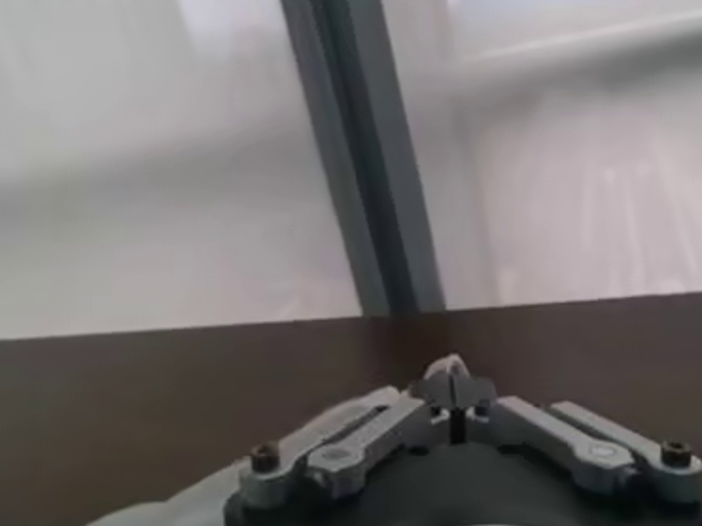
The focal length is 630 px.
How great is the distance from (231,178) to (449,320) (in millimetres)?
371

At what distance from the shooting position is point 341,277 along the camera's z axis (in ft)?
2.44

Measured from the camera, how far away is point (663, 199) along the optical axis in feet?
1.95

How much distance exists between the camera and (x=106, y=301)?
34.21 inches

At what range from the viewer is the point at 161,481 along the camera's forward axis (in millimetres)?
385

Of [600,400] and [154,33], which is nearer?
[600,400]

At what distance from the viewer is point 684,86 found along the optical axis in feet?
1.81

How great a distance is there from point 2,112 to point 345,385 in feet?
2.06

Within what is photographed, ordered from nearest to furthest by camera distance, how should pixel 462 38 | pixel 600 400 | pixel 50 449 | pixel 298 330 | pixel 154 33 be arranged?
pixel 600 400 → pixel 50 449 → pixel 298 330 → pixel 462 38 → pixel 154 33

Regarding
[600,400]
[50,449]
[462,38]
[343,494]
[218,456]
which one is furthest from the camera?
[462,38]

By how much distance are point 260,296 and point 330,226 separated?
0.446ft

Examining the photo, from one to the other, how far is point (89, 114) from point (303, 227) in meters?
0.29

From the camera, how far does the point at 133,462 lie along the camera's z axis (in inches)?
16.28

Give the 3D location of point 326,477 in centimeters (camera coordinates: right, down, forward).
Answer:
(-0.5, 5.1, 15.1)

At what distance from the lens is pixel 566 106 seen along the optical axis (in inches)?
23.47

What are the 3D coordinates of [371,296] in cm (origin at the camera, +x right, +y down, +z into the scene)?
(2.6, 3.8, 73.5)

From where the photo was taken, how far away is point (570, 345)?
39.8 cm

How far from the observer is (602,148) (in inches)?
23.54

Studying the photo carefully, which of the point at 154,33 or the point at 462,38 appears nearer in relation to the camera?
the point at 462,38

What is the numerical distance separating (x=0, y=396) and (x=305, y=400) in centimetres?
30.1

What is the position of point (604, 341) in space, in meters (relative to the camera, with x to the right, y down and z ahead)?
(0.164, 0.051, 0.389)

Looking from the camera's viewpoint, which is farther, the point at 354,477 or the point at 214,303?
the point at 214,303

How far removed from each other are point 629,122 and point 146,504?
519 mm
